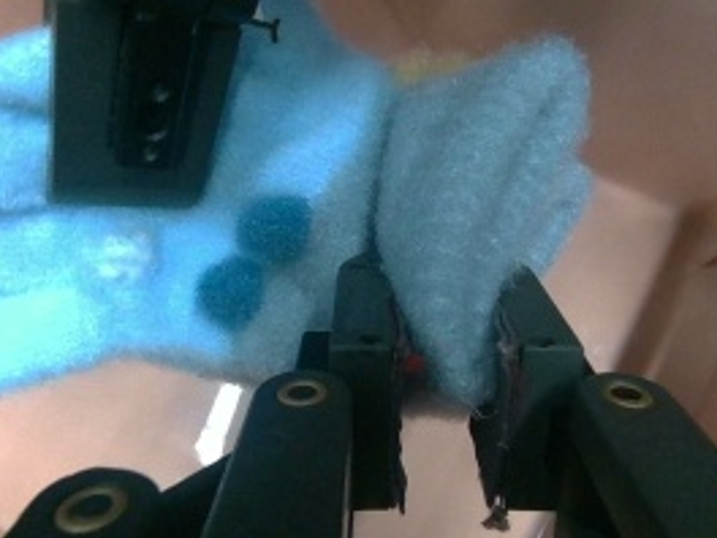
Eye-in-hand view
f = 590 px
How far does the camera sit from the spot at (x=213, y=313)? roughly 9 cm
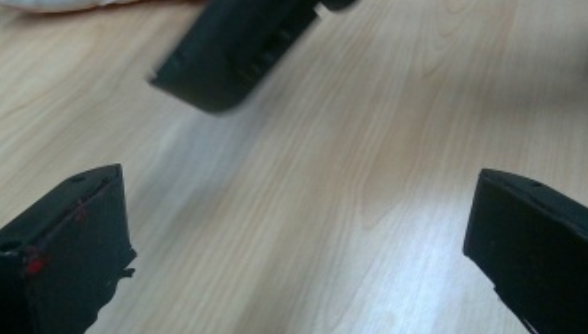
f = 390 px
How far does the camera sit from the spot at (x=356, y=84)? roughly 27 cm
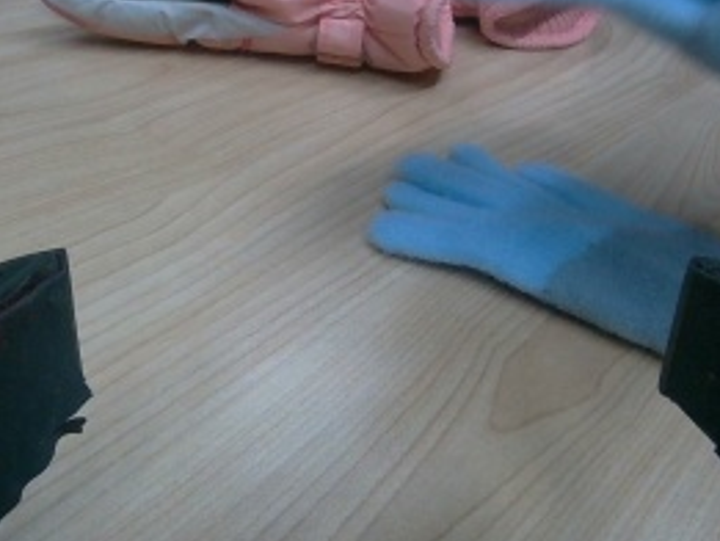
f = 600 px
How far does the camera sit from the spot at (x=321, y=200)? roughly 21 cm
